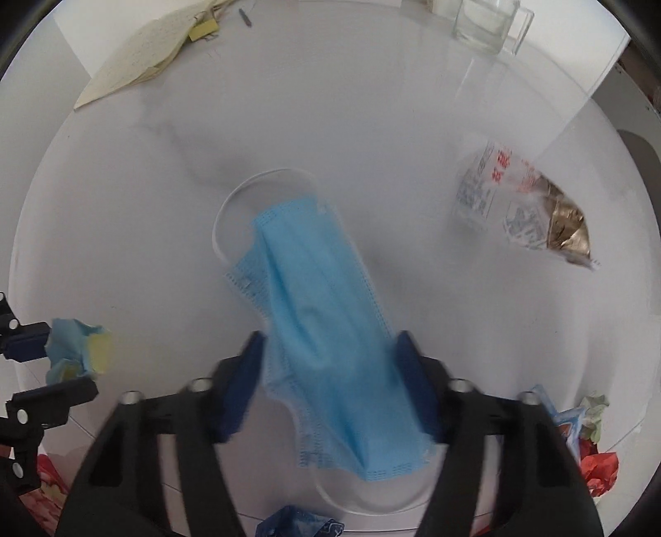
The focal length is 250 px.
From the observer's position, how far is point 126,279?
141mm

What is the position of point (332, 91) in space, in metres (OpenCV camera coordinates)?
(0.003, -0.154, 0.178)

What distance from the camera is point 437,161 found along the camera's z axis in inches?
6.24

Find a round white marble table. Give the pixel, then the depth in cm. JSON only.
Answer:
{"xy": [330, 103], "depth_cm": 17.4}

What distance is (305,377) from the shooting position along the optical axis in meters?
0.10

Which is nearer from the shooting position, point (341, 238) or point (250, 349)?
point (250, 349)

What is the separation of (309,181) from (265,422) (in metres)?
0.15

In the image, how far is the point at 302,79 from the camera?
184 millimetres

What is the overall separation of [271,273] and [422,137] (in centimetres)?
14.8

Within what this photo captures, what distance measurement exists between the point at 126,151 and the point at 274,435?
278 mm

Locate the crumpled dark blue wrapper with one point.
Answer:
(299, 525)

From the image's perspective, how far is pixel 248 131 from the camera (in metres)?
0.17

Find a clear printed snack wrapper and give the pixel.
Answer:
(520, 210)

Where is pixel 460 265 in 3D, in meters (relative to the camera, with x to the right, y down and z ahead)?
(0.079, -0.004, 0.140)

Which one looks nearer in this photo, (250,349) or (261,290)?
(250,349)

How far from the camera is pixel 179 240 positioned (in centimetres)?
14.7

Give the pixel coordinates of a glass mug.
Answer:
[488,24]

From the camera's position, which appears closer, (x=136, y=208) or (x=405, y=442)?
(x=405, y=442)

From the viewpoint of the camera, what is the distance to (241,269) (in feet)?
0.46

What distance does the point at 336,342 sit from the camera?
10.7 centimetres

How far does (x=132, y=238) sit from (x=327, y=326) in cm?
16.0
